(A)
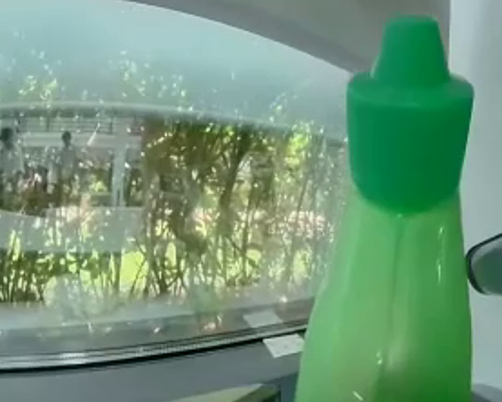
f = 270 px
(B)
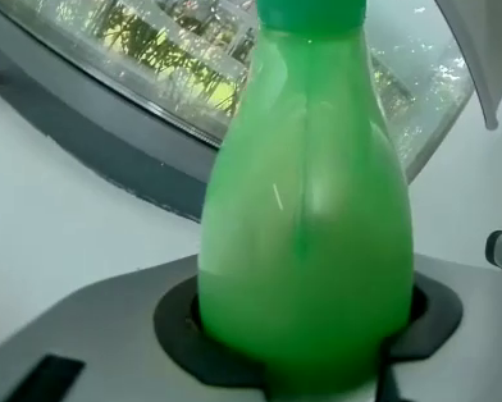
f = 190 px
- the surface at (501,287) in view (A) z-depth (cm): 7.5
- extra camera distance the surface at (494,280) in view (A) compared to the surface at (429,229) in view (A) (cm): 3.1
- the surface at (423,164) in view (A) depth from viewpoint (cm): 4.8
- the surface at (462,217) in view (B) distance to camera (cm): 19.9
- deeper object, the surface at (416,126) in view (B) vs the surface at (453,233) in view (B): surface at (416,126) in view (B)
